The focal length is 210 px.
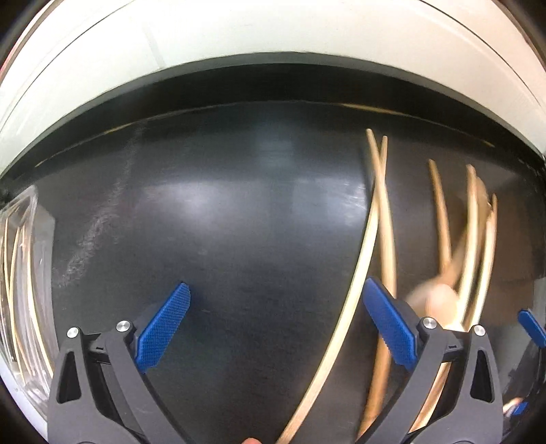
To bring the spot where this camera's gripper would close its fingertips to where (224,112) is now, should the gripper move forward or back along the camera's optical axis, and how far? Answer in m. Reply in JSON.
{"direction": "forward", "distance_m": 0.022}

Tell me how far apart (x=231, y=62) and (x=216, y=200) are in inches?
4.20

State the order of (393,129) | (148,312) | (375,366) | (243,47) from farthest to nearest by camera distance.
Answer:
1. (393,129)
2. (243,47)
3. (375,366)
4. (148,312)

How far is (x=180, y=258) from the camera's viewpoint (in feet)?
0.390

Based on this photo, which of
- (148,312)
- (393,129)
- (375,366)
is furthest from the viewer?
(393,129)

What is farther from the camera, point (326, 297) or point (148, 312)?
point (326, 297)

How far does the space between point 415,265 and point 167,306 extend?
0.481 ft

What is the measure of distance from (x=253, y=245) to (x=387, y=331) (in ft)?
0.279

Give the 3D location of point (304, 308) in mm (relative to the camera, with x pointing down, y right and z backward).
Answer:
(48, 17, -110)

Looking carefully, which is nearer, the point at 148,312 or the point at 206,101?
the point at 148,312

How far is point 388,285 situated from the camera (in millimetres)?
106

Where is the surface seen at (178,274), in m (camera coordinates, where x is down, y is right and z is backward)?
(0.032, -0.058, -0.116)

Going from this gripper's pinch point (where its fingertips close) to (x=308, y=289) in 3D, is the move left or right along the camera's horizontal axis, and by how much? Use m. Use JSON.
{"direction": "right", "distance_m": 0.020}

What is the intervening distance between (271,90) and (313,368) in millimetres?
198

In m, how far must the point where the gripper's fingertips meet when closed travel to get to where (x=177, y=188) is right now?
0.087

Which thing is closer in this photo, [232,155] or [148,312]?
[148,312]

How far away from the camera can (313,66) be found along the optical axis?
12.4 cm

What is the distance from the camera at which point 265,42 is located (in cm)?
11.3

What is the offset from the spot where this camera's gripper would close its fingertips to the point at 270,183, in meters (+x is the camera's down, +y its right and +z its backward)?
(-0.059, -0.001, -0.001)

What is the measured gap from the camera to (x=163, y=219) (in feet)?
0.414

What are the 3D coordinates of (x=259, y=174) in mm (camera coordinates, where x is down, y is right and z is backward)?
(-30, -9, -134)

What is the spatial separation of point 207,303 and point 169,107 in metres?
0.166

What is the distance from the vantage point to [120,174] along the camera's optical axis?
0.139 m

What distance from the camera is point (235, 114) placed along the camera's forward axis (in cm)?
15.1

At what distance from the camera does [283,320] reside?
0.108 m

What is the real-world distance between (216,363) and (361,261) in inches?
4.15

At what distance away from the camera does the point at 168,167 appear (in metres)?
0.138
